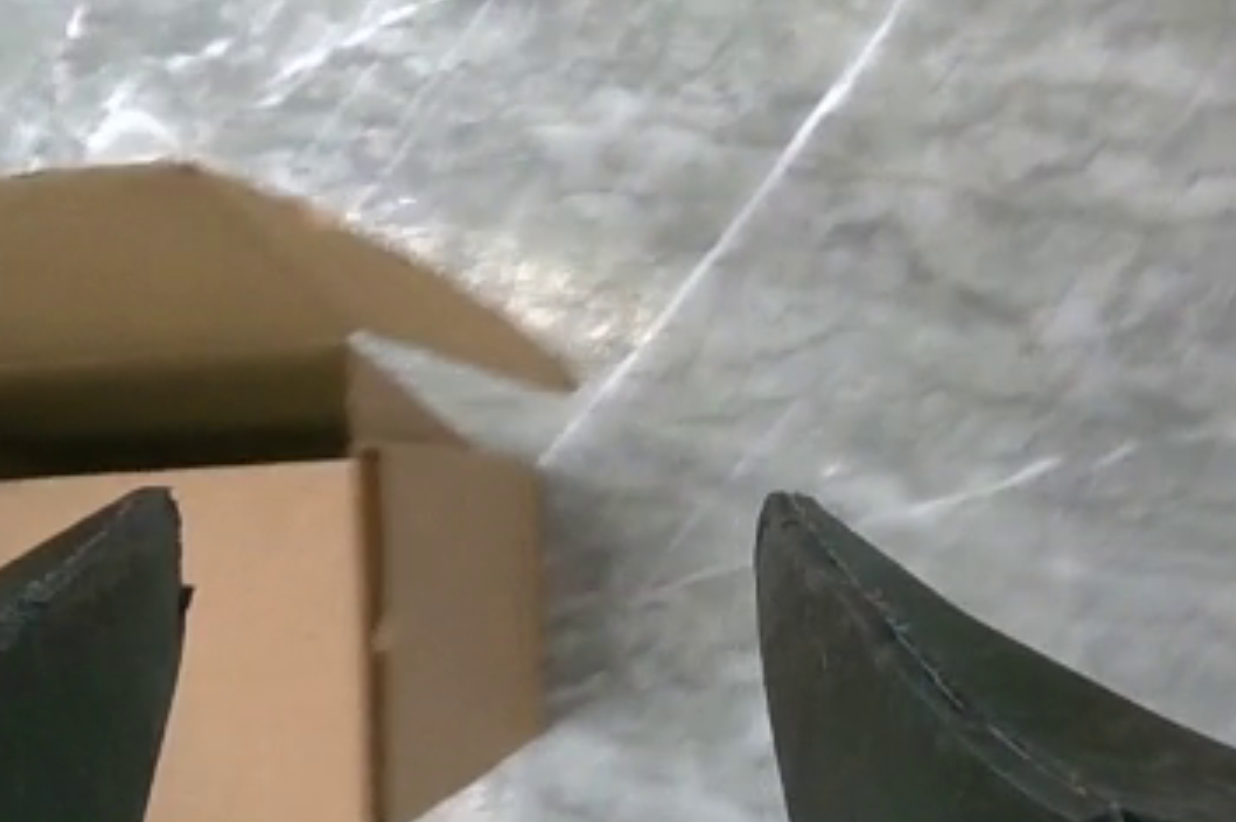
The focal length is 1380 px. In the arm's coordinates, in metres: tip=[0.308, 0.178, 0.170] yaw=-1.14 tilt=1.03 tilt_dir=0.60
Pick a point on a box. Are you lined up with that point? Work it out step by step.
Box: at (47, 344)
Going straight down, the gripper lands at: (693, 534)
Offset right in the image ~ -0.089 m
Offset up in the image ~ 0.030 m
Image right, in the arm's axes = (cos(yaw), sin(yaw)) = (cos(-1.14), sin(-1.14)) = (0.418, -0.909)
Image up, in the arm's axes = (-sin(yaw), cos(yaw)) = (0.909, 0.418)
Move = offset right * image right + offset up * image up = -0.089 * (0.418, -0.909) + 0.030 * (0.909, 0.418) = (-0.010, 0.093) m
Target = tip + move = (0.308, 0.178) + (-0.010, 0.093) = (0.298, 0.271) m
Length of the move = sqrt((-0.010)**2 + 0.093**2) = 0.094 m
Lined up (within 0.02 m)? 0.094 >= 0.02, so no
